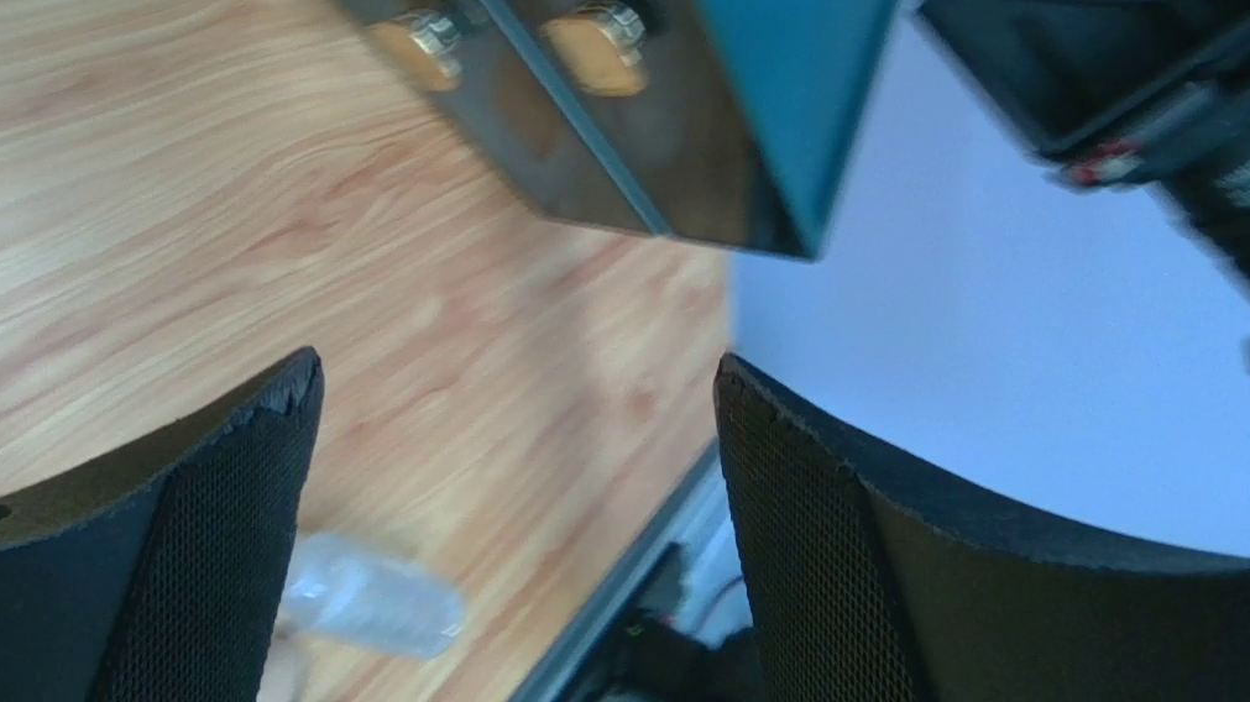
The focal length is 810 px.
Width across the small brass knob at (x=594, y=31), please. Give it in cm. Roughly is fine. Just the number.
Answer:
3
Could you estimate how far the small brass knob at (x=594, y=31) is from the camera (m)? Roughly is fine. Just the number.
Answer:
0.25
